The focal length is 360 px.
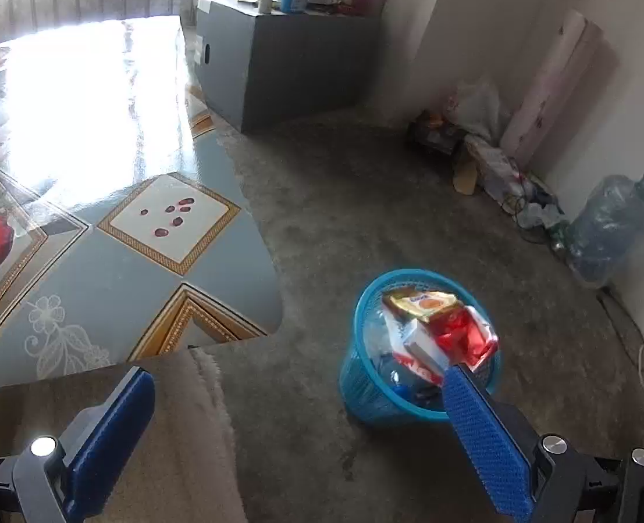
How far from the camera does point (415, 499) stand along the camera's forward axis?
53.3 cm

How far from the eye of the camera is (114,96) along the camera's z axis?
0.277m

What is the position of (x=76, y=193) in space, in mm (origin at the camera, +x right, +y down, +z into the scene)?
(-162, -47, 196)

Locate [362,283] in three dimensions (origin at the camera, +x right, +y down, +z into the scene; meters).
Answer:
(0.091, 0.050, 0.807)

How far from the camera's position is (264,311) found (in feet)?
0.600

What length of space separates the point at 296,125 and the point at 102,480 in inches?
48.11

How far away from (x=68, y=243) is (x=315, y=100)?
1.159 m

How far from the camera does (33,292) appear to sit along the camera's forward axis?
14.6cm

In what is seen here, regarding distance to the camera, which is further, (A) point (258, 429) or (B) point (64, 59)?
(A) point (258, 429)

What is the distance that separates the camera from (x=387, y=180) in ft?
3.542

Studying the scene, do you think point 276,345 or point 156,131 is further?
point 276,345

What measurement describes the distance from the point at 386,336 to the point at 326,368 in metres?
0.196

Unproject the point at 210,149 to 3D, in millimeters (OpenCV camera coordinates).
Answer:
(-83, -85, 251)

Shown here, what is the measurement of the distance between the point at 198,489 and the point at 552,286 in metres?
1.154

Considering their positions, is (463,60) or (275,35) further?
(463,60)

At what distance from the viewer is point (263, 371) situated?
62.6cm

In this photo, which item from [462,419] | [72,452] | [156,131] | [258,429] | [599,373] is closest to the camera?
[72,452]

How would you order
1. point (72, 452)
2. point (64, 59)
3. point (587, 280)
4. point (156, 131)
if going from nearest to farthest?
point (72, 452)
point (156, 131)
point (64, 59)
point (587, 280)

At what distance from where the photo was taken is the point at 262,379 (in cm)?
61.6

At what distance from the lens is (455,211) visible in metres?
1.071

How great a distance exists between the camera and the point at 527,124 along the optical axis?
3.822 ft

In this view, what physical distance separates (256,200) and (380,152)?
0.513 meters

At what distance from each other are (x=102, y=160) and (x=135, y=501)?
24.2cm
